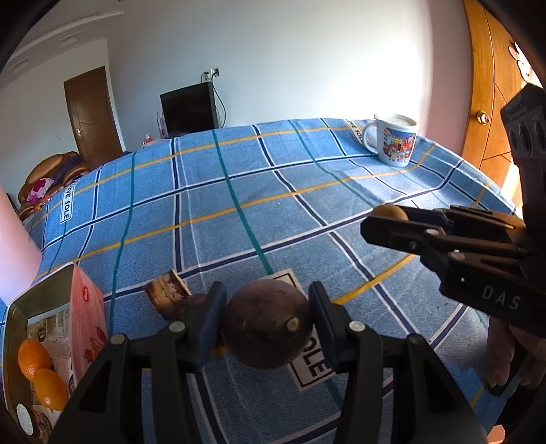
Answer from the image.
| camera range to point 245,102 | 4 feet |
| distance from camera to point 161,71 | 5 feet |
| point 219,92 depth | 4 feet |
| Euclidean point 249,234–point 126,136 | 14 feet |
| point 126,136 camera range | 10 feet |
